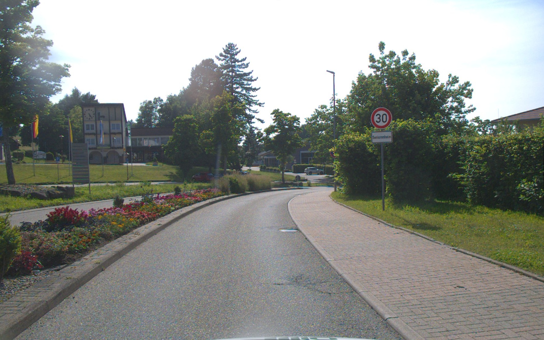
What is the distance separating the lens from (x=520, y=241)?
25.9ft

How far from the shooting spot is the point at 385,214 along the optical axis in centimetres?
1290

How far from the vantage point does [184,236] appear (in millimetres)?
10780

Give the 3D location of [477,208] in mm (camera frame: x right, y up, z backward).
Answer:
(6145, -1204, -13964)

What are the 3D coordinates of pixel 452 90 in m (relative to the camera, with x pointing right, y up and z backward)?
(10.30, 4.26, -26.74)

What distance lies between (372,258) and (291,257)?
1.42 meters

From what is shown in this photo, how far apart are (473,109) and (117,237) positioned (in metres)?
22.7

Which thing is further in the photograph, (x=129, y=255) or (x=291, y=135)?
(x=291, y=135)

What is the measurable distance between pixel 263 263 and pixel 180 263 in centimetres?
140

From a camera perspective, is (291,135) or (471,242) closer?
(471,242)

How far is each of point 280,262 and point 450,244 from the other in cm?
310

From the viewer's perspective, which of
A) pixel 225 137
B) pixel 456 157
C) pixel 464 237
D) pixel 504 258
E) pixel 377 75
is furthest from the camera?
pixel 225 137

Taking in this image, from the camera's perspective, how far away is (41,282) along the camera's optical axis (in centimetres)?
584

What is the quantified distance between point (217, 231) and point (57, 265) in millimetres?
5141

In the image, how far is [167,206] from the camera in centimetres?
1602

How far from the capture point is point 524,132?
12893 mm

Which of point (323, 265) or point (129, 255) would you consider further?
point (129, 255)

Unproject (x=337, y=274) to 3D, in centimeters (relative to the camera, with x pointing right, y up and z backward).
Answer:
(92, -153, -683)

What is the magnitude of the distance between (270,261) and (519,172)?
8919 millimetres

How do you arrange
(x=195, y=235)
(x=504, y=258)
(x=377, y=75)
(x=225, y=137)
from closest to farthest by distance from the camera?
(x=504, y=258) → (x=195, y=235) → (x=377, y=75) → (x=225, y=137)

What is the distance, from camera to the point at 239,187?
98.8ft

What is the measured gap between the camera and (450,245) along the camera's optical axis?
810cm

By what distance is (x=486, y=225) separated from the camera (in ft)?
34.1
